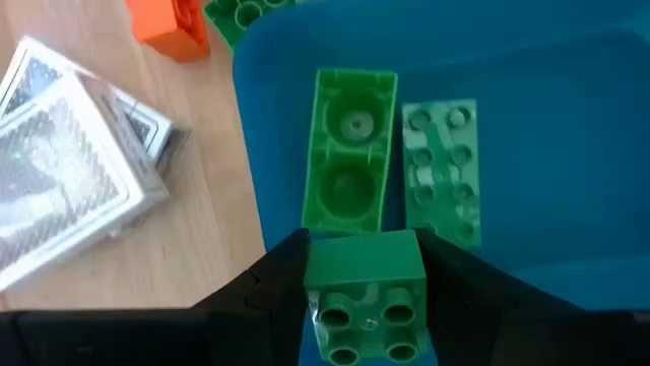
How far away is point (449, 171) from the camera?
139mm

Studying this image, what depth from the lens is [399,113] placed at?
0.492ft

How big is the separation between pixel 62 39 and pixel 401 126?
7.56 inches

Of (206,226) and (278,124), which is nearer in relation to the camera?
(278,124)

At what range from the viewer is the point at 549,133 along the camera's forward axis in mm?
155

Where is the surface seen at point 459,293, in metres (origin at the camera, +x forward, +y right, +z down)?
(0.071, 0.029, 0.023)

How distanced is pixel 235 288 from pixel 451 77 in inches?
5.56

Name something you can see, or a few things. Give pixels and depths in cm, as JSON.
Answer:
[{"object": "cards", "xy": [75, 153], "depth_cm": 14.1}, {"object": "teal rectangular tray", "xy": [549, 174], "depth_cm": 15.5}]

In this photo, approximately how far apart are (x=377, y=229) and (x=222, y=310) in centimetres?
8.2

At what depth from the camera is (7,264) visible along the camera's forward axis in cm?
14.8

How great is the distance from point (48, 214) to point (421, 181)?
0.544ft

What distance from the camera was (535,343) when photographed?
4.9 centimetres

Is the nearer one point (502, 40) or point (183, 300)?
point (502, 40)

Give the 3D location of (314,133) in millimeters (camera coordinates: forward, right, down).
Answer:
(128, -5, -20)

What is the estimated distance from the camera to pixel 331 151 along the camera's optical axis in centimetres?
12.9

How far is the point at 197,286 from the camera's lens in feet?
0.58

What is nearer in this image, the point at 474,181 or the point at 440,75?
the point at 474,181

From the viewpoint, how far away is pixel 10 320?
0.111 ft
